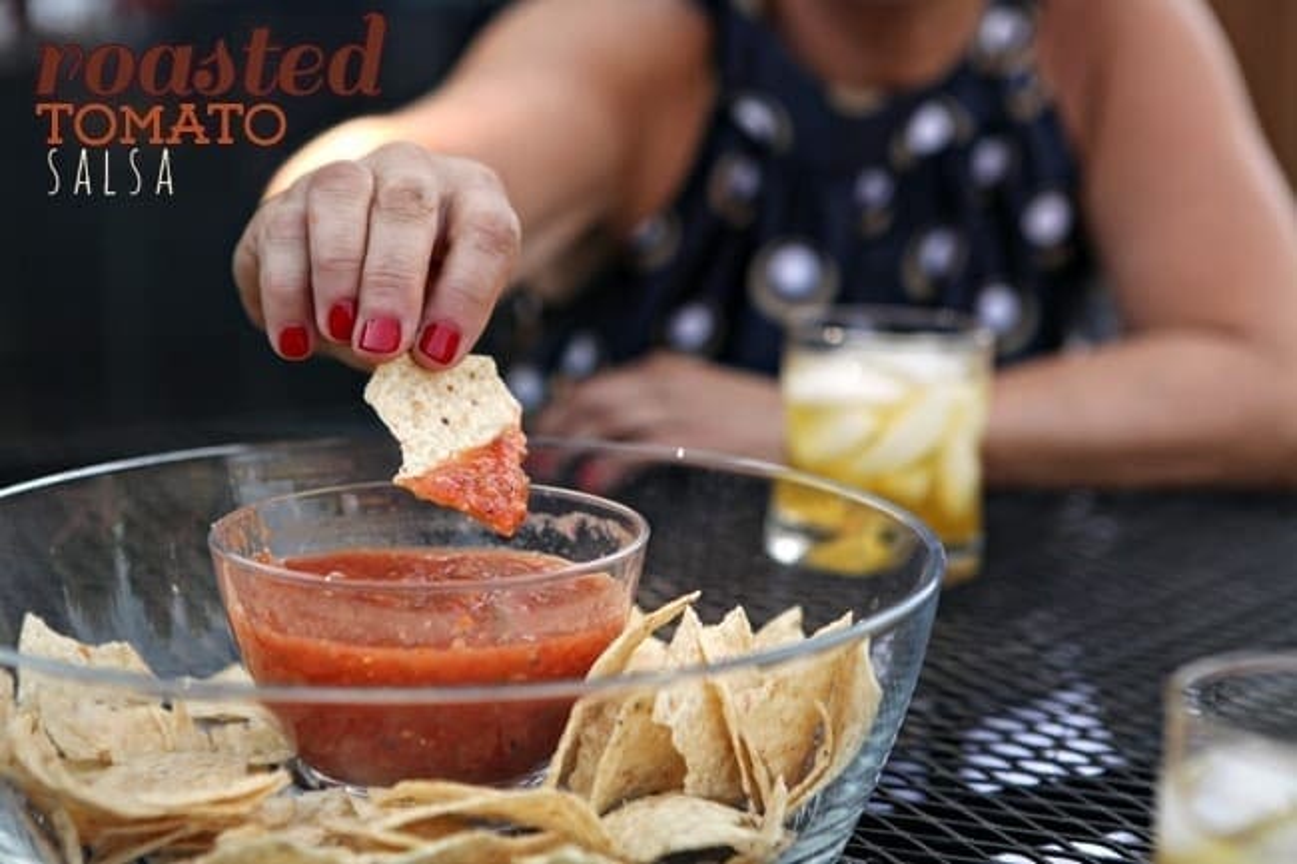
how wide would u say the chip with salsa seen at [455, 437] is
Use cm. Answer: 4.3
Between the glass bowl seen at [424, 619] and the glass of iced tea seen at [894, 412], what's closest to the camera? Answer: glass bowl
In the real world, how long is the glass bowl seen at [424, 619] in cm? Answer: 11.0
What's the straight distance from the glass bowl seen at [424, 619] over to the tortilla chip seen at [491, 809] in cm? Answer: 8.0
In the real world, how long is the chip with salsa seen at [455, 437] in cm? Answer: 6.1
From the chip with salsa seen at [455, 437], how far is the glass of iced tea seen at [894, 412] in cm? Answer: 40.0
